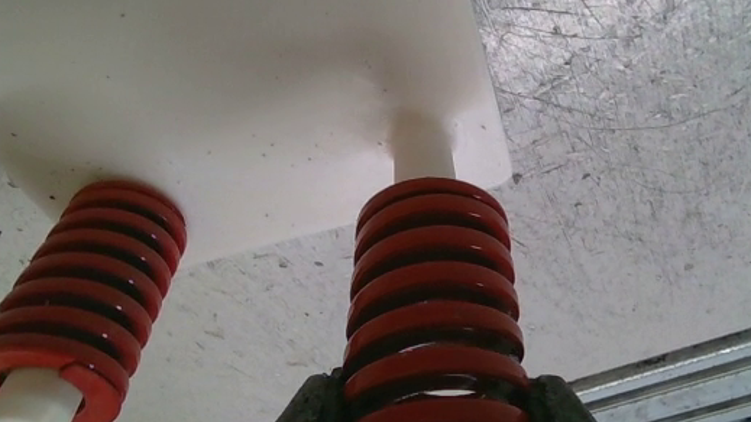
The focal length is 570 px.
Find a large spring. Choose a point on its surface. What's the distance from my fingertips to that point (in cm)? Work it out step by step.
Where the fingertips would meet: pixel (443, 407), depth ≈ 9.5 cm
Large spring: pixel (77, 314), depth ≈ 10.5 cm
Forward = object depth − fingertip depth = 10.5 − 9.5 = 1.0 cm
Right of the fingertips ≈ -6.8 cm
Down from the fingertips ≈ -1.4 cm
Straight-line distance = √(forward² + right² + down²) = √(1.0² + (-6.8)² + (-1.4)²) = 7.0 cm
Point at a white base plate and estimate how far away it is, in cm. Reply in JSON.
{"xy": [213, 29], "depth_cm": 11.9}
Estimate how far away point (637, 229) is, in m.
0.181
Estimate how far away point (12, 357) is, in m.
0.099
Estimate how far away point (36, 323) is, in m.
0.102
